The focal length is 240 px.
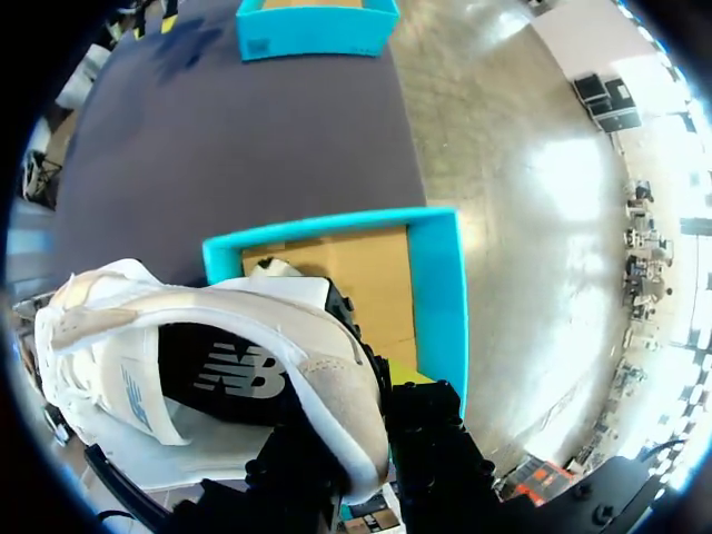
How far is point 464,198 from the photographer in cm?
136.6

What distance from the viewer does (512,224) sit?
1.535m

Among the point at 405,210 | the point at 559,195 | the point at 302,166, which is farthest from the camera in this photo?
the point at 559,195

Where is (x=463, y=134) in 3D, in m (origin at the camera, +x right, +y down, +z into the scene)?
(0.635, -0.969, 1.331)

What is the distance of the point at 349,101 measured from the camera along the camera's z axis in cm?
35.9

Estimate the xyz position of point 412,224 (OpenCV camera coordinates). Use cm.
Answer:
(6.7, -8.2, 38.0)

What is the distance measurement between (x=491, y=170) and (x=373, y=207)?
1.489m

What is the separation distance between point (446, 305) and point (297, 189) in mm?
294

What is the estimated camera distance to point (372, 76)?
1.198 feet

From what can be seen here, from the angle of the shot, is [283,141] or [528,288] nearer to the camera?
[283,141]

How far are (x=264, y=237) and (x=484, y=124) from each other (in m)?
1.880

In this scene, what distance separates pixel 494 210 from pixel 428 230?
1.420m

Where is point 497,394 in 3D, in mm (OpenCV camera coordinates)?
(1147, 1101, 1706)

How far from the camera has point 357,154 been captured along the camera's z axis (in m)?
0.375

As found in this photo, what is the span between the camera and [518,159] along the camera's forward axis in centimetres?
152.5

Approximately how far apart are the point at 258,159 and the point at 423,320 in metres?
0.395

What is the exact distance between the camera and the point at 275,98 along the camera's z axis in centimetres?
31.6

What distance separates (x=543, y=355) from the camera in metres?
1.903

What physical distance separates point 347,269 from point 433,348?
0.197m

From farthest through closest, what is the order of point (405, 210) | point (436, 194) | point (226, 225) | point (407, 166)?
point (436, 194)
point (407, 166)
point (226, 225)
point (405, 210)

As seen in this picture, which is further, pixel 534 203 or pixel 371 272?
pixel 534 203

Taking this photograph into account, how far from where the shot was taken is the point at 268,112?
31.8 cm

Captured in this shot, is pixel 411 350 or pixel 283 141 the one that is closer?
pixel 283 141
